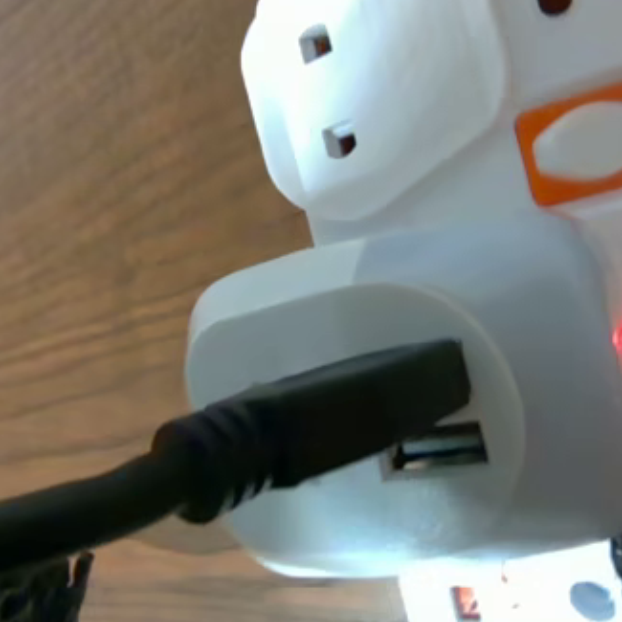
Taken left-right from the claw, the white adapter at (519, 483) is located 2.5 centimeters right.
